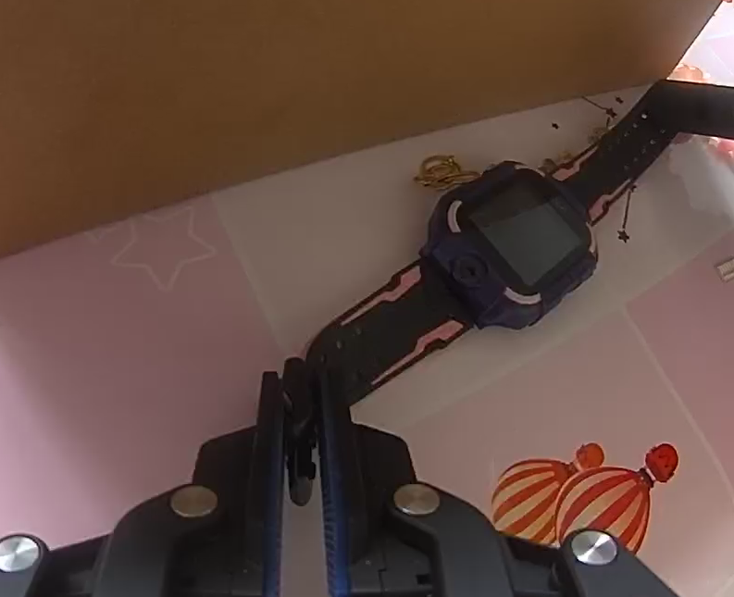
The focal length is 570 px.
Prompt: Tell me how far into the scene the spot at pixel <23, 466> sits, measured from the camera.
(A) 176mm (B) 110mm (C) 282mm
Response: (B)

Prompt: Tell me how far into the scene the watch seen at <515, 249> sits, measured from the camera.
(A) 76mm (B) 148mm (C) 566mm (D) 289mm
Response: (B)

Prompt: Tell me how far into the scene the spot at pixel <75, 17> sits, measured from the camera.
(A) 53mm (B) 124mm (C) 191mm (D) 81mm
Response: (D)

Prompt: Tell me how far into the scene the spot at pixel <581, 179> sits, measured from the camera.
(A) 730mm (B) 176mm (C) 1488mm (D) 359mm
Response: (B)

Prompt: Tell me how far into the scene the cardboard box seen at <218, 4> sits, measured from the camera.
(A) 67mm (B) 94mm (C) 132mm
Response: (B)

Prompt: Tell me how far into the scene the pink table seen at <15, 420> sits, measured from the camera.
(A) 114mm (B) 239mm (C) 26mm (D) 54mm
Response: (A)

